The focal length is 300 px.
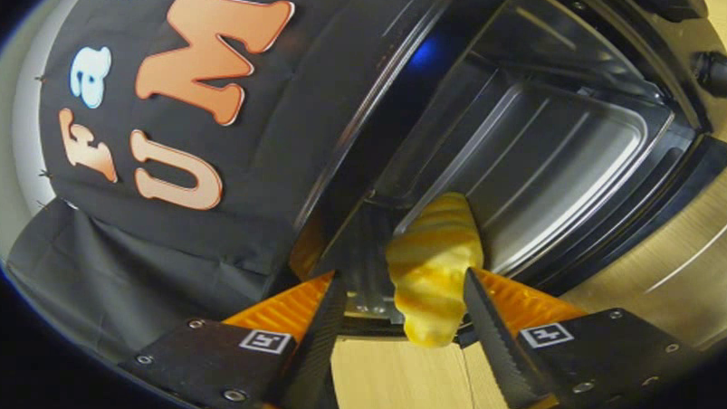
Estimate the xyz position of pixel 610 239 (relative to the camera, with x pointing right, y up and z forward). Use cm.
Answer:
(13.5, -2.8, 12.1)

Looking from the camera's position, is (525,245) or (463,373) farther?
(463,373)

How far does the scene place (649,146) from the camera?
0.079 m

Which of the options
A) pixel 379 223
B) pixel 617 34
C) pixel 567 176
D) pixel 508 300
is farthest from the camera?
pixel 379 223

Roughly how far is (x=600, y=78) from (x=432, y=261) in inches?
5.91

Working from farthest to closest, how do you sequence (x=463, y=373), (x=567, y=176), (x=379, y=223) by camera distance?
(x=379, y=223) → (x=463, y=373) → (x=567, y=176)

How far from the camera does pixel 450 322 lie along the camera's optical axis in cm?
15.9

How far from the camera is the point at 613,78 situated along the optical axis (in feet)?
0.286

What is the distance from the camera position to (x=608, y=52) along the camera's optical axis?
7.1 centimetres

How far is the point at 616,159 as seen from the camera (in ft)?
0.324

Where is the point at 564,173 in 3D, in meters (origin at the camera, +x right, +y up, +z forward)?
(0.109, 0.017, 0.134)

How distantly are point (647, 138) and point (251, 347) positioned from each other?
0.171m

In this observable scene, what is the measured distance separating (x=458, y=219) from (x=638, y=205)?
0.116m

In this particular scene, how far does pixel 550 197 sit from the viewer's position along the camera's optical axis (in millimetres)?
141

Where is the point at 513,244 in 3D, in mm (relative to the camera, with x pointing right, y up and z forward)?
(87, -29, 158)

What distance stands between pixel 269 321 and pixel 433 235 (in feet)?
0.384

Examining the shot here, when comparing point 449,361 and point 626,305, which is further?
point 449,361

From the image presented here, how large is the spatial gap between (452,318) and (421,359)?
19.3 cm

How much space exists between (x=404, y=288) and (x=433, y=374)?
18.9 centimetres

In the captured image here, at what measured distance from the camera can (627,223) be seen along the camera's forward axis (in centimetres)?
11.1

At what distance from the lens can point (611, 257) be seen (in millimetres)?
128

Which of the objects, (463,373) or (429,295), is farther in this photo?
(463,373)

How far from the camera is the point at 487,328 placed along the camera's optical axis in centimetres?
9.5
